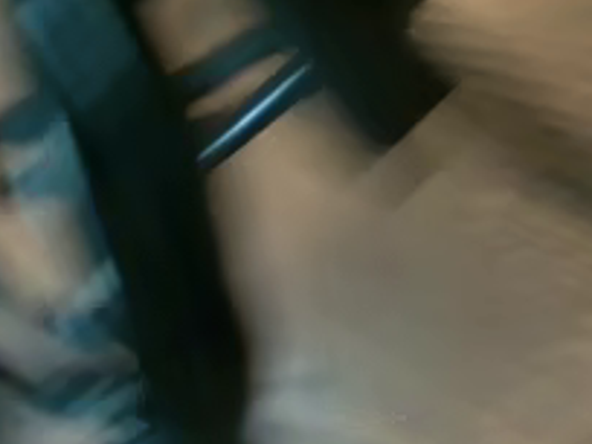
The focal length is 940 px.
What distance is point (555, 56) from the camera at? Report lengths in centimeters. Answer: Approx. 25.8 centimeters
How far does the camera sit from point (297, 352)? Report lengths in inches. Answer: Approx. 13.9 inches
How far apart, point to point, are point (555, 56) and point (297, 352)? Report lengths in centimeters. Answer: Approx. 15.2 centimeters
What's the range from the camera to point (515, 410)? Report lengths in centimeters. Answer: Approx. 26.3 centimeters
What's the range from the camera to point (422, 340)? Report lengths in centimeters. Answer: Approx. 29.6 centimeters
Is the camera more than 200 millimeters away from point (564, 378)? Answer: Yes
